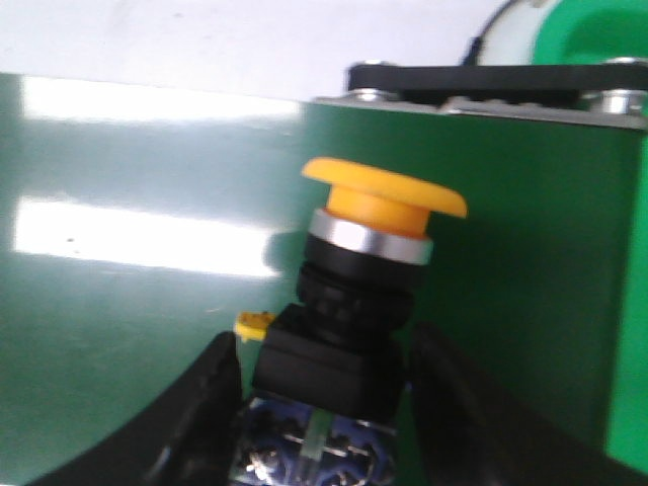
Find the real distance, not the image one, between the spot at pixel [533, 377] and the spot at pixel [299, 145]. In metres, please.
0.094 m.
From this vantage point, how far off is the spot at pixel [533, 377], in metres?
0.142 m.
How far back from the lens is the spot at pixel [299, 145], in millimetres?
145 mm.
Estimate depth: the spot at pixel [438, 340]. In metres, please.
0.103 m.
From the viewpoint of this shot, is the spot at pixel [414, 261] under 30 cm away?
Yep.
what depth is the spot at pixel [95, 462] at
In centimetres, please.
6.7 cm.
